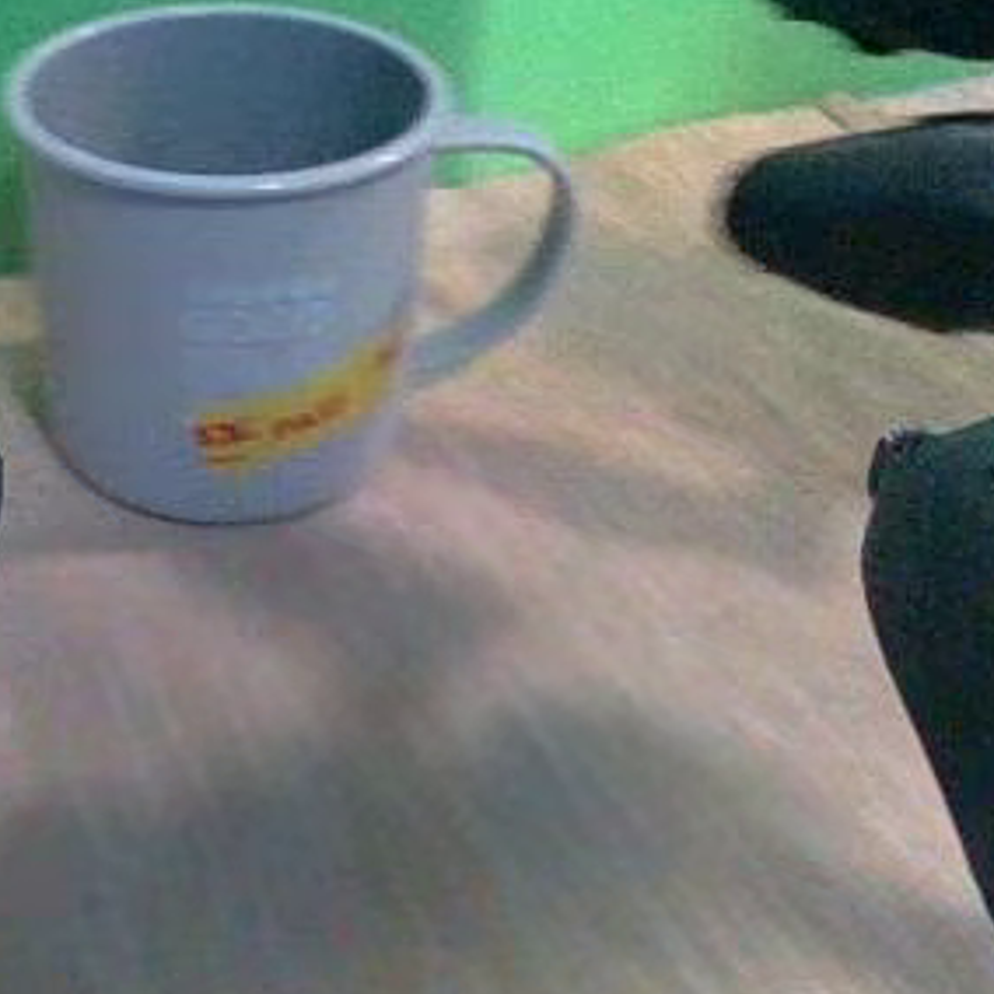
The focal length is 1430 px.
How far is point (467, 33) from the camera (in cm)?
37.8
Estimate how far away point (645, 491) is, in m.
0.303
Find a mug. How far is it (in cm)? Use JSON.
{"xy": [218, 271], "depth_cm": 25.2}
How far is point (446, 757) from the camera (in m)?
0.247
